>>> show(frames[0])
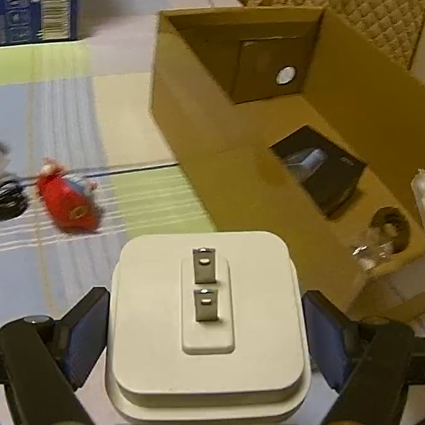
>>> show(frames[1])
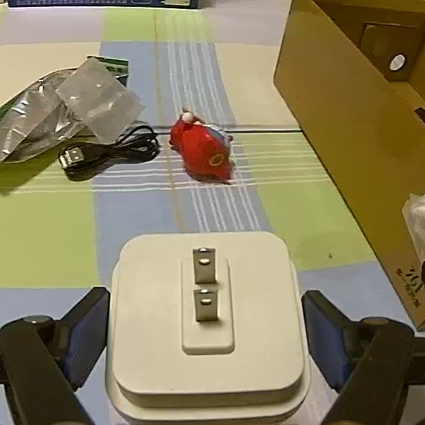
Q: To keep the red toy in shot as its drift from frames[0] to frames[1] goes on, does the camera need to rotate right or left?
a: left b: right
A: b
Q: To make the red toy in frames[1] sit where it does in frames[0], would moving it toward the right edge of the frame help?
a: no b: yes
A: a
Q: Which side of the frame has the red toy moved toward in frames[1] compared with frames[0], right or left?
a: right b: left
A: a
